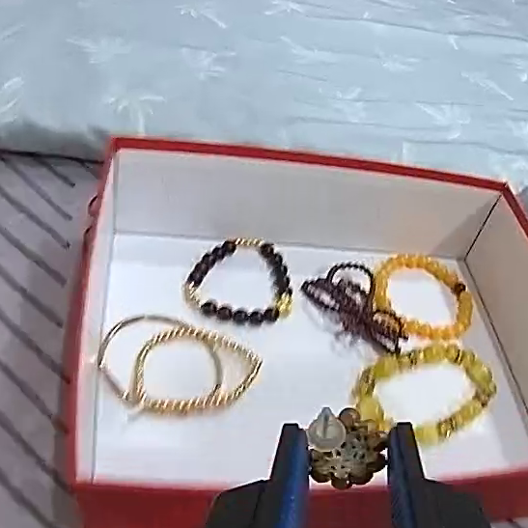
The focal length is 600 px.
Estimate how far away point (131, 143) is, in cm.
28.0
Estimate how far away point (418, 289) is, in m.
0.357
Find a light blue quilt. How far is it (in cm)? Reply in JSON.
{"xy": [307, 24], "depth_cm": 49.9}
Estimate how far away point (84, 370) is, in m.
0.198
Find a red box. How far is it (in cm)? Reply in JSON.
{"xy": [346, 514], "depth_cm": 20.5}
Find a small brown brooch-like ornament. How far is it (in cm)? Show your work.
Location: (343, 456)
Edge pixels: (347, 408), (347, 487)
Size in pixels = 487 − 408 = 79 px
Physical size ≈ 1.8 cm
Depth = focal length × physical size ÷ size in pixels = 600 × 1.8 ÷ 79 = 13.7 cm
